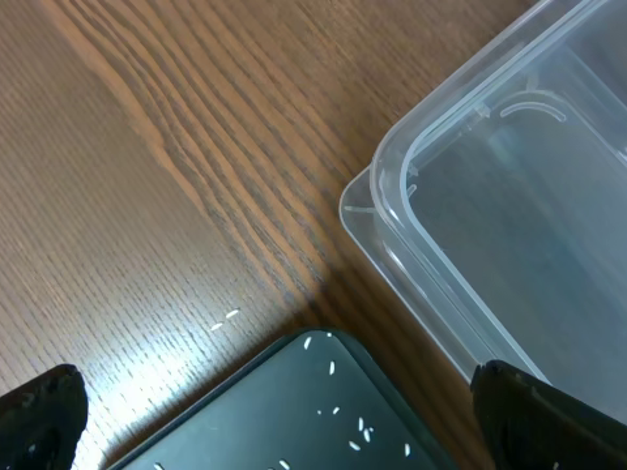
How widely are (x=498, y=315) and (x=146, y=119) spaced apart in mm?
214

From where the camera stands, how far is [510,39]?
230 millimetres

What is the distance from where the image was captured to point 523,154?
0.228 metres

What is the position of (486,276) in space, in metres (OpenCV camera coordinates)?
(0.088, 0.021, 0.225)

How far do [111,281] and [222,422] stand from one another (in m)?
0.096

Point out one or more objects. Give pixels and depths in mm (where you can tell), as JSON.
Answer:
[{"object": "clear tub", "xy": [536, 196]}, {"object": "black tray", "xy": [299, 418], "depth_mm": 217}]

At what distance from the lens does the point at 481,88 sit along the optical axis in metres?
0.226

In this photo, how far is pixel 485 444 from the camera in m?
0.085

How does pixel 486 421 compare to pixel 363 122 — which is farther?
pixel 363 122

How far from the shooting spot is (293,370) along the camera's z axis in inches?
8.59

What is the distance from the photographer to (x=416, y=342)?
22.3 centimetres

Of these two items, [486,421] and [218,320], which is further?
[218,320]

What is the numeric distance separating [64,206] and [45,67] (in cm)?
8.2

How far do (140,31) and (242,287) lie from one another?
0.155 metres

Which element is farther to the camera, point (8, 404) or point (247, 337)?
point (247, 337)

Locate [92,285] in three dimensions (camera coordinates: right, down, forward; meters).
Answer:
(-0.122, 0.028, 0.223)

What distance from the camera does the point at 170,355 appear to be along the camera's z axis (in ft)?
0.728

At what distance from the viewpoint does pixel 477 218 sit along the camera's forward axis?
22.6 cm
